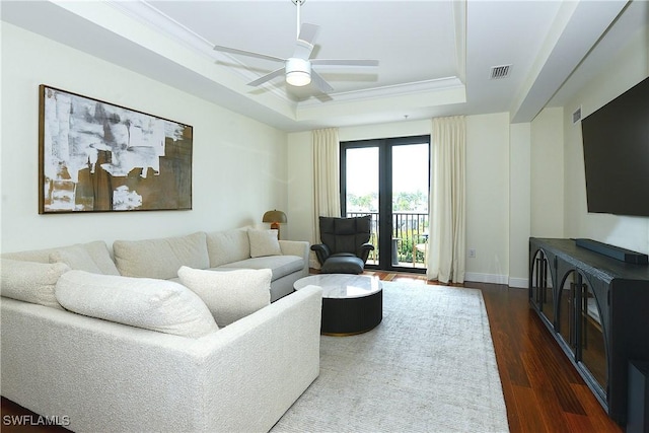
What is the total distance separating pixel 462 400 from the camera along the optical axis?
6.72 feet

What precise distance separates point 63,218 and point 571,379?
4111 millimetres

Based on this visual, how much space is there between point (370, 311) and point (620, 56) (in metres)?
3.14

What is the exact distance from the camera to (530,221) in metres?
4.75

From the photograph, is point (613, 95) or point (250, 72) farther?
point (250, 72)

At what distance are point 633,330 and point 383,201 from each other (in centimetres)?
410

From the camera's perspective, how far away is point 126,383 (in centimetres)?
143

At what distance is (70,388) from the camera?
161 centimetres

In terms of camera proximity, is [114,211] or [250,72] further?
[250,72]

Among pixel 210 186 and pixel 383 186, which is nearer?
pixel 210 186

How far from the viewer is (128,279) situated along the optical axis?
158cm

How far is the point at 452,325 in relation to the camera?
3.30 metres

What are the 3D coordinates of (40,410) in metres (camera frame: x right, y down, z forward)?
(-1.51, 1.03, 1.77)

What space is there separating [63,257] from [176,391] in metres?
1.82

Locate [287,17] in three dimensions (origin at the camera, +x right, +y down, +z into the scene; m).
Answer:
(-0.32, -1.73, 2.92)

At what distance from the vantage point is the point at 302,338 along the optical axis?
6.51 feet

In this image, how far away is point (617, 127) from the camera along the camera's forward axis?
105 inches

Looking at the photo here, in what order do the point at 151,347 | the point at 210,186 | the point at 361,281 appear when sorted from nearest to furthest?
1. the point at 151,347
2. the point at 361,281
3. the point at 210,186

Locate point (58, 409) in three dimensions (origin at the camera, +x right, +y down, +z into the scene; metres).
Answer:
(-1.34, 0.97, 1.69)

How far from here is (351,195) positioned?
602cm

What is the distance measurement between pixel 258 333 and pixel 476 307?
309 cm

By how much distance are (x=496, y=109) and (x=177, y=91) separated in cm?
423

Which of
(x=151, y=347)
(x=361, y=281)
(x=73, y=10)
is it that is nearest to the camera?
(x=151, y=347)
